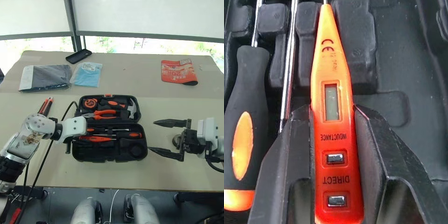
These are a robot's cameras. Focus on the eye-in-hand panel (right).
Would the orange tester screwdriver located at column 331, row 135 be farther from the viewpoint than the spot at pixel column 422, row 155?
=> no
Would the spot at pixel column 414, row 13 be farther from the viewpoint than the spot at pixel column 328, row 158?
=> yes
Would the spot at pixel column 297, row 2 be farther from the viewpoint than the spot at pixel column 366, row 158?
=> yes
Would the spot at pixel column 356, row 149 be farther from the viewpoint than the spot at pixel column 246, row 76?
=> no
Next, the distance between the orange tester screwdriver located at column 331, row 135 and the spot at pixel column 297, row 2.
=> Best guess: 3 in.
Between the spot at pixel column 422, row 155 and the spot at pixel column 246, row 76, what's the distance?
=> The distance is about 4 in.
